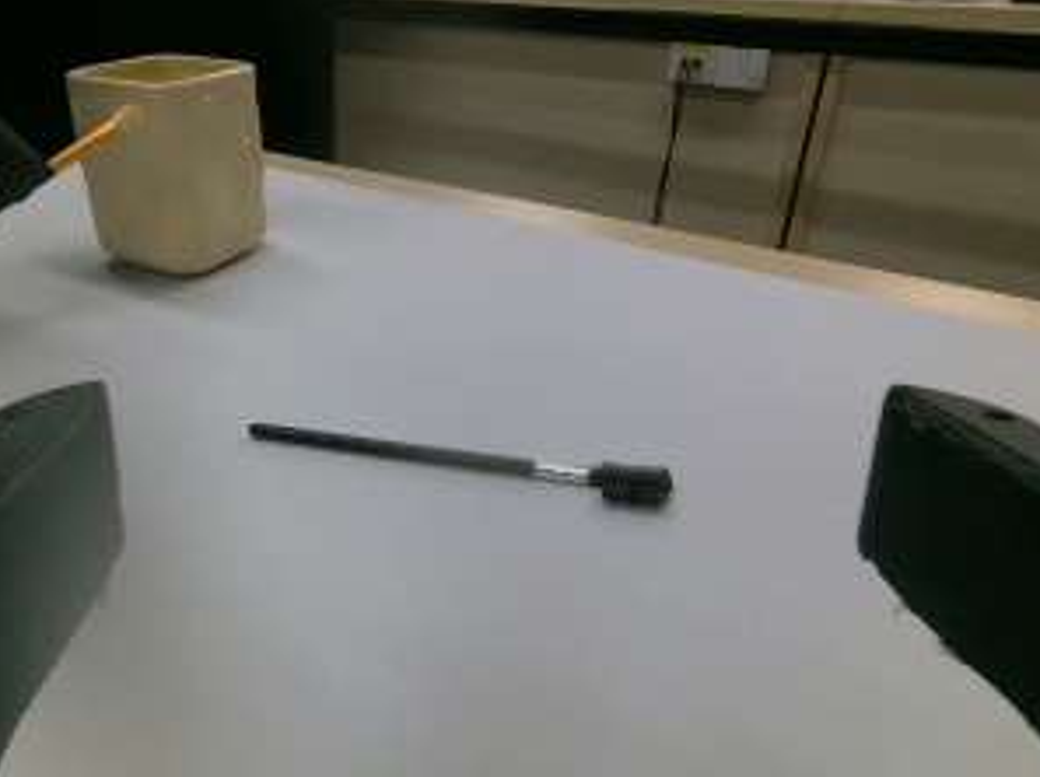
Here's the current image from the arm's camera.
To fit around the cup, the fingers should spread 9.9 centimeters.
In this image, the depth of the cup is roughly 40.7 centimeters.
